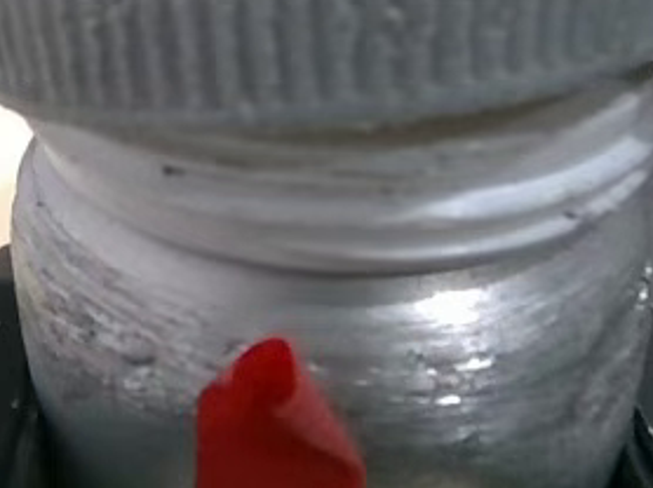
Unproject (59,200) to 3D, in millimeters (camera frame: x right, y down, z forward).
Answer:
(-17, -3, 57)

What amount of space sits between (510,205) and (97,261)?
2.5cm

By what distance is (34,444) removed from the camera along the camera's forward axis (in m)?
0.064

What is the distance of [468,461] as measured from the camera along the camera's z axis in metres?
0.058

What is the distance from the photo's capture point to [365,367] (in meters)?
0.056

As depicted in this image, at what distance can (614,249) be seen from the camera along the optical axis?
6.1 cm

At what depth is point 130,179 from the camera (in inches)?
2.11

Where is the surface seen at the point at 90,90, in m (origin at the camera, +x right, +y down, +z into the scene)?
(-0.013, -0.009, 0.051)

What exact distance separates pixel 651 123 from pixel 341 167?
21 mm

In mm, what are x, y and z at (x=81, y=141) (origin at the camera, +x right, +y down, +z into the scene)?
(-15, -6, 54)

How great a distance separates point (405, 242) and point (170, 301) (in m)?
0.014

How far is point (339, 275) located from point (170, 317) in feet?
0.035

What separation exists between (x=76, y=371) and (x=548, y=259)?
0.030 m

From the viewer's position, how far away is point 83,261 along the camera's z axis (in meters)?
0.057

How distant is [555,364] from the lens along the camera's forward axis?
0.059 meters

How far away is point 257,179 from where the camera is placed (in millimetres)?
52

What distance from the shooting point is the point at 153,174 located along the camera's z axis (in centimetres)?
5.3
